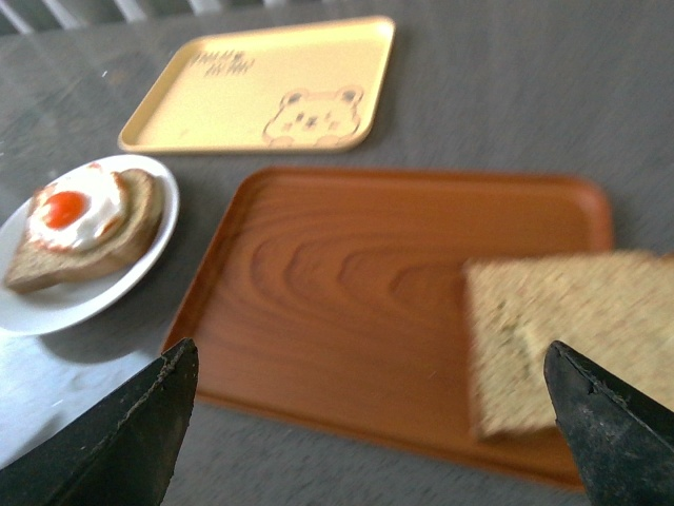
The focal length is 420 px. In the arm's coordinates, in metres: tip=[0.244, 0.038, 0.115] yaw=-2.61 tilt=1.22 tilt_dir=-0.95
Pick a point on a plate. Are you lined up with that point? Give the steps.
Plate: pixel (321, 311)
Going straight down, the gripper lands at: (421, 492)
Error right in the picture: about -0.058 m
Error up in the picture: about 0.119 m
Picture right, in the arm's axes = (cos(yaw), sin(yaw)) = (cos(-2.61), sin(-2.61)) = (-0.862, -0.507)
Picture up, in the arm's axes = (-sin(yaw), cos(yaw)) = (0.507, -0.862)
Move = error right * picture right + error up * picture up = -0.058 * (-0.862, -0.507) + 0.119 * (0.507, -0.862) = (0.110, -0.073) m
New position = tip + move = (0.244, 0.038) + (0.110, -0.073) = (0.354, -0.035) m
Distance to move = sqrt(0.110^2 + (-0.073)^2) = 0.132 m
Lined up (within 0.02 m)? 0.132 >= 0.02, so no
